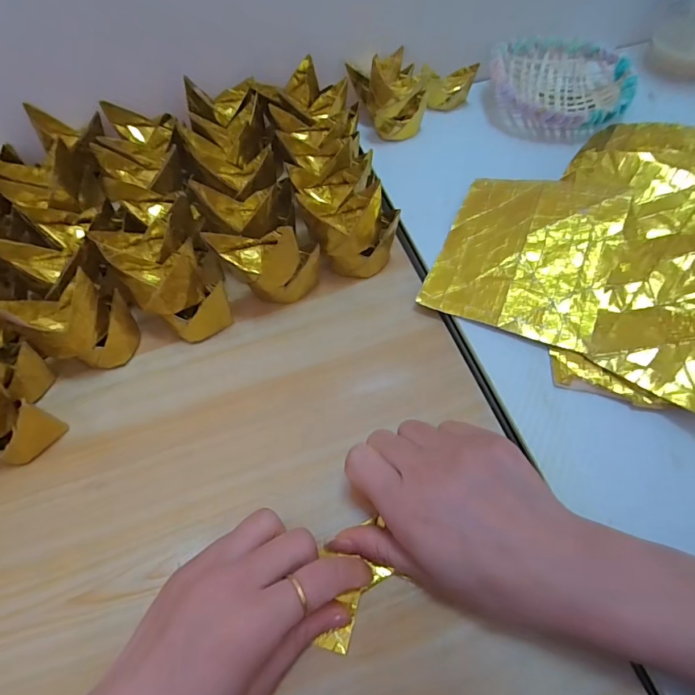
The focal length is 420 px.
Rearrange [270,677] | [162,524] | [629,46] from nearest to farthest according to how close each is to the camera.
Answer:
[270,677]
[162,524]
[629,46]

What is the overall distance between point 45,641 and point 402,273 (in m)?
0.307

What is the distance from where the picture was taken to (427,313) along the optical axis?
0.304 metres

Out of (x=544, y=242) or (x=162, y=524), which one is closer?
(x=162, y=524)

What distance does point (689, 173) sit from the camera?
0.954 ft

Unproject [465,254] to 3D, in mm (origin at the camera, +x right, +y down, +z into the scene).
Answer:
(87, -69, 313)

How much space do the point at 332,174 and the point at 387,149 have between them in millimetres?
99

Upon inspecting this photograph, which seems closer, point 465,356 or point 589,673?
point 589,673

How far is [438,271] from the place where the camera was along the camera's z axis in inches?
12.24

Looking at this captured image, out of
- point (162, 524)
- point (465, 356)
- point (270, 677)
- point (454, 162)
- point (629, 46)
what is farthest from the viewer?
point (629, 46)

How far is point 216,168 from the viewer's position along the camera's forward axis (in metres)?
0.324

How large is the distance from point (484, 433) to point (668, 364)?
12.4 centimetres

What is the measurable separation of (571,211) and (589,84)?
8.21 inches

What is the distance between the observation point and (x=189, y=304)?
0.288 meters

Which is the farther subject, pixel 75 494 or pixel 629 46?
pixel 629 46

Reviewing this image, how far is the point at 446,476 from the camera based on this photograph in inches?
8.15

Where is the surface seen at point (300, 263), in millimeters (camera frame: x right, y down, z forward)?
(-32, -58, 291)

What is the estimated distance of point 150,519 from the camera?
0.247 meters

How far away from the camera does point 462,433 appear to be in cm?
23.5

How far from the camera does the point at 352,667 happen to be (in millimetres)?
205

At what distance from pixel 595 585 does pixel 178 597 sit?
179mm

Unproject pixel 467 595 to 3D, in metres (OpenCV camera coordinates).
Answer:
(0.055, 0.114, 0.195)

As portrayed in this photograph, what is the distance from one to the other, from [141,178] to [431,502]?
12.38 inches
